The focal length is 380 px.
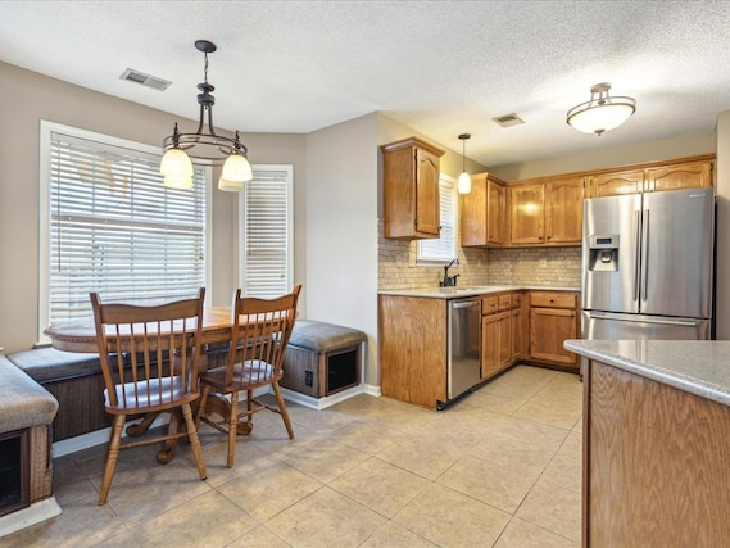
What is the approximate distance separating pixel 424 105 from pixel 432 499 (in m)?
2.96

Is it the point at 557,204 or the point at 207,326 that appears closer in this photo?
the point at 207,326

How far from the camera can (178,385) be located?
6.94 ft

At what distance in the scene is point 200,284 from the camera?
3618mm

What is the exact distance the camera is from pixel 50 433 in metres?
1.78

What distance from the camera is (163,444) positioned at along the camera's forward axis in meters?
2.41

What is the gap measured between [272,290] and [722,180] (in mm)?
4228

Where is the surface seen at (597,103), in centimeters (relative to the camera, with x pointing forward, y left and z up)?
(309, -181, 134)

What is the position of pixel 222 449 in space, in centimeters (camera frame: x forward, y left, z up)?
(243, 92, -113)

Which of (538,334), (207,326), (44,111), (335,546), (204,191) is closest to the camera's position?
(335,546)

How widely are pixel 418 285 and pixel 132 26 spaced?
10.2ft

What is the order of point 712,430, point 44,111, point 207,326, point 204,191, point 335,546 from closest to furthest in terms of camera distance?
point 712,430, point 335,546, point 207,326, point 44,111, point 204,191

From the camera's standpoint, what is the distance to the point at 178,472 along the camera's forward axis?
2.14m

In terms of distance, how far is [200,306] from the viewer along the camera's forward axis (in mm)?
1967

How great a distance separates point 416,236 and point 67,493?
294 cm

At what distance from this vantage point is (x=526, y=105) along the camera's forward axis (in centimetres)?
339

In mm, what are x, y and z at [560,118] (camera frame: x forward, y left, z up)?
(3676, -1816, 1453)

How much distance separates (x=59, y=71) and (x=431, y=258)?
356 cm

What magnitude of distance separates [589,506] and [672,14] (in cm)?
253

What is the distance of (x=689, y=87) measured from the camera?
3068mm

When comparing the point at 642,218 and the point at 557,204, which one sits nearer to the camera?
the point at 642,218

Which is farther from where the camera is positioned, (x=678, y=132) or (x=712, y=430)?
(x=678, y=132)

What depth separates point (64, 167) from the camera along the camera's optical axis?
9.07ft
